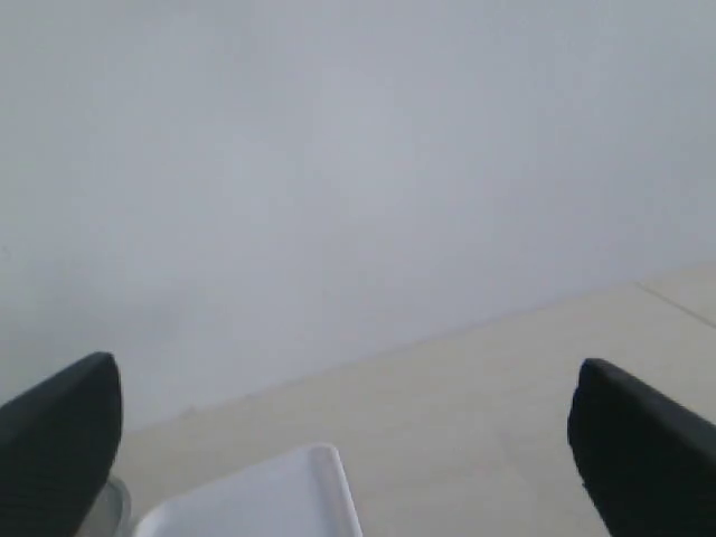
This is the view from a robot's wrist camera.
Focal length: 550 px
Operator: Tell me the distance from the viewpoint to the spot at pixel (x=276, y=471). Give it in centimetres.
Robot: approximately 55.1 cm
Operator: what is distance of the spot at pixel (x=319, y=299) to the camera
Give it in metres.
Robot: approximately 0.686 m
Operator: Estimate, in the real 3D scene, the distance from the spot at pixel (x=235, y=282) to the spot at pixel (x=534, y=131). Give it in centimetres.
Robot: approximately 39.5 cm
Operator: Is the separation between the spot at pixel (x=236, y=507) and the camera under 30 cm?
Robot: nope
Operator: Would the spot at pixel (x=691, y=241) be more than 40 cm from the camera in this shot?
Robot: yep
